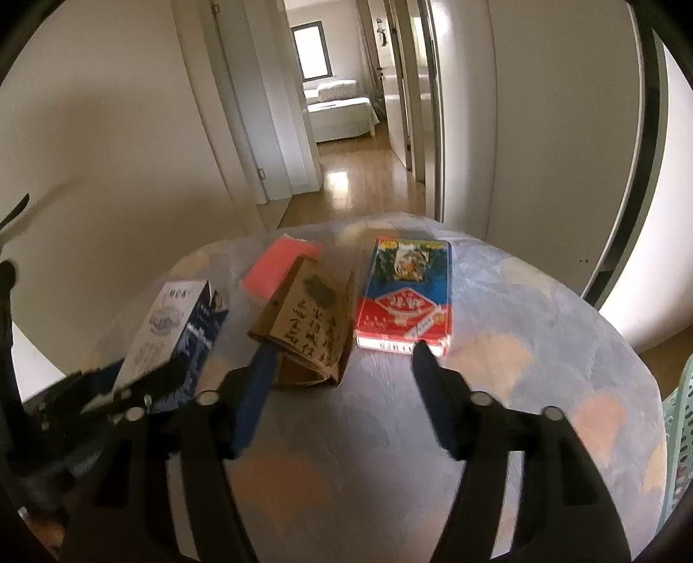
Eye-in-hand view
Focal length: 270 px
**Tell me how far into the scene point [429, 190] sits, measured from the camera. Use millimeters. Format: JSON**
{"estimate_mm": 1027}

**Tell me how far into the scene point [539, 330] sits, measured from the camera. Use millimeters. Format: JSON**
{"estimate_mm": 153}

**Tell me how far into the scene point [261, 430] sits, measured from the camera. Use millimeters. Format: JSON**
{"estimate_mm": 143}

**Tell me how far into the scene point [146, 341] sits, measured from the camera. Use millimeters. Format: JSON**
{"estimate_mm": 151}

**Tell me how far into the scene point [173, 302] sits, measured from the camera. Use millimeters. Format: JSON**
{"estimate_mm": 172}

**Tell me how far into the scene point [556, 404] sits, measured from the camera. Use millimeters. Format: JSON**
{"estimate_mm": 116}

